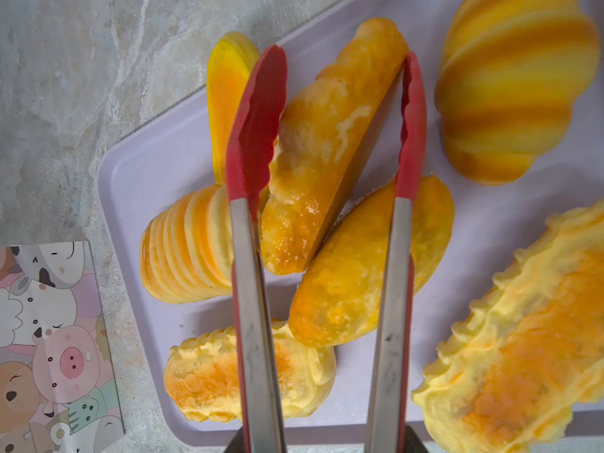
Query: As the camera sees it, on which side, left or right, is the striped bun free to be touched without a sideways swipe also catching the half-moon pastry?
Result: right
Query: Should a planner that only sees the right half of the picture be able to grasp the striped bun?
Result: yes
